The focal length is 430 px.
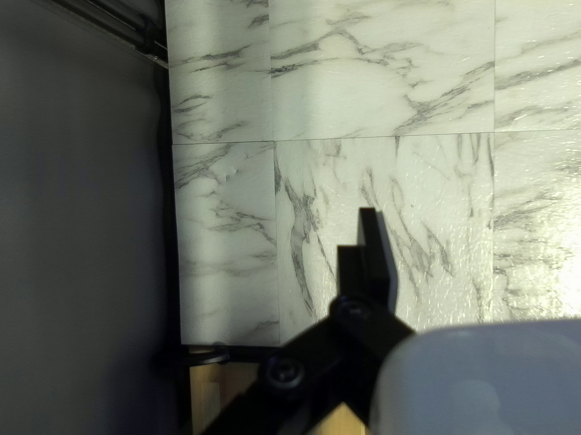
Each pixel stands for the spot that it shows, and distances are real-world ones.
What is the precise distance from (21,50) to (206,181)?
281mm

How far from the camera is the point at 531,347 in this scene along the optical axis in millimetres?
69

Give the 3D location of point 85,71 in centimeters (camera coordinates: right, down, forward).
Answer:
(-23.9, -17.2, 53.4)

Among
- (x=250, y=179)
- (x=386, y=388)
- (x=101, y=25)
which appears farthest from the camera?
(x=250, y=179)

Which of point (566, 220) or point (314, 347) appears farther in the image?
point (566, 220)

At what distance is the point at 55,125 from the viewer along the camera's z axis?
1.598ft

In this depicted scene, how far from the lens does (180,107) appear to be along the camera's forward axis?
2.194ft

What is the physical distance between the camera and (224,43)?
649mm

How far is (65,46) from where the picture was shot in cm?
50.5

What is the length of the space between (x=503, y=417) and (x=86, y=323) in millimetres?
551

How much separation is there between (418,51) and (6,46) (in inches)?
18.62

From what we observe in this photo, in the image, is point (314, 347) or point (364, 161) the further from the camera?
point (364, 161)

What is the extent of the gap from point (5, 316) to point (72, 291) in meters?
0.088

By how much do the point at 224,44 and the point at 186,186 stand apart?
21.5 cm

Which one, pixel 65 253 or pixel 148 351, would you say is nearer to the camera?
pixel 65 253

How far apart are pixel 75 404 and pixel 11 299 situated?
0.158 metres

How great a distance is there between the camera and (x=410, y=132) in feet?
1.972

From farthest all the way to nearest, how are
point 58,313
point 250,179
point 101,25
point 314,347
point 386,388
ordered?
point 250,179, point 101,25, point 58,313, point 314,347, point 386,388

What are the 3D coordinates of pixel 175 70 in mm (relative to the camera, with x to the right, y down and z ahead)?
(-170, -219, 667)

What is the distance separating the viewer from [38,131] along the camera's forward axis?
465mm

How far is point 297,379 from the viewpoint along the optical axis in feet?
0.294

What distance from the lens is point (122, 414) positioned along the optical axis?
0.596 metres

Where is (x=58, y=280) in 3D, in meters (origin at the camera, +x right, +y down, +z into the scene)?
(-0.250, 0.068, 0.488)
